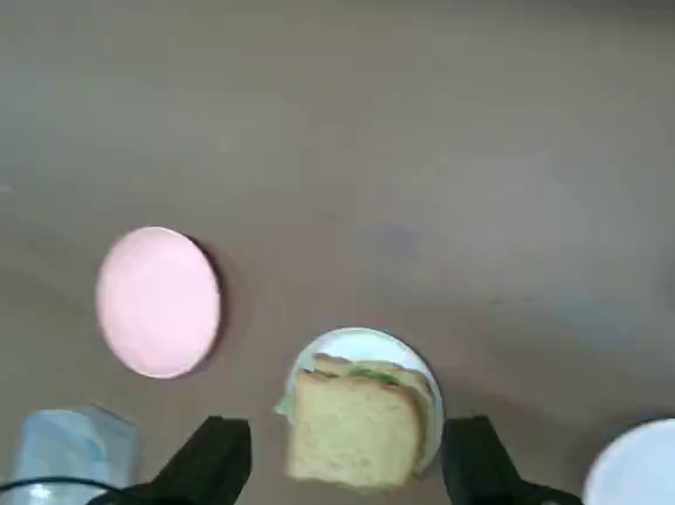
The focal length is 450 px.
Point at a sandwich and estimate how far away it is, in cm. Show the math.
Pixel: (358, 430)
Edge pixels: (349, 486), (365, 361)
Span in the image = sqrt((365 - 349)**2 + (486 - 361)**2) = 126 px
Real span ~ 12.8 cm
Depth = focal length * real span / span in the image = 450 * 12.8 / 126 = 45.7 cm
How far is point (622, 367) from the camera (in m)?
0.436
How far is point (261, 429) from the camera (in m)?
0.575
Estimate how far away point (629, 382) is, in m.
0.435
